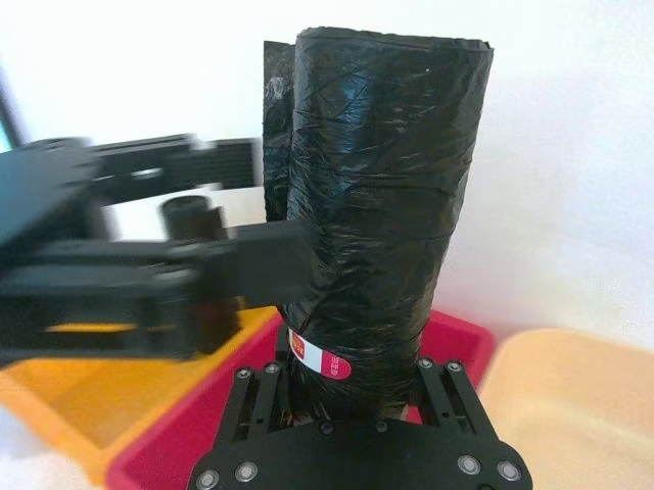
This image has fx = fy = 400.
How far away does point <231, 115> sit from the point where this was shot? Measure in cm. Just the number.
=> 43.3
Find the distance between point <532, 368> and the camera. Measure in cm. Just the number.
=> 32.5
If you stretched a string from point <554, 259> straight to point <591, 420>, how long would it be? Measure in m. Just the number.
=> 0.137
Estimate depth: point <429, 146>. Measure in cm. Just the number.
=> 9.2
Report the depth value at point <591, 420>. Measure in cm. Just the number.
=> 32.2
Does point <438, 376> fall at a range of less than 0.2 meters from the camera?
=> yes
